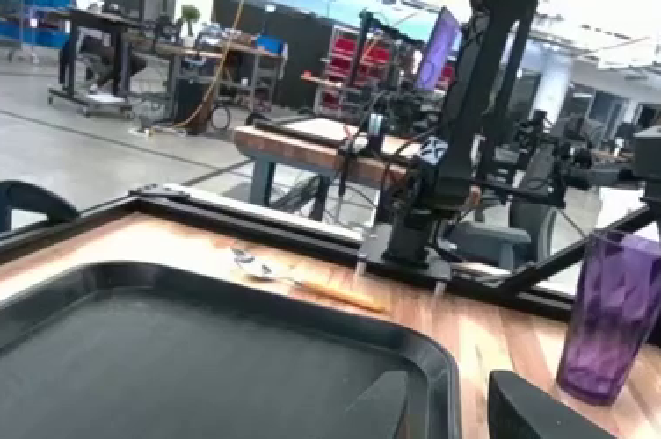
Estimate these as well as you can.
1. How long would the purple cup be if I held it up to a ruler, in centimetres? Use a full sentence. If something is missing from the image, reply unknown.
Lengthwise, the purple cup comes in at around 16.9 centimetres.
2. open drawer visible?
No.
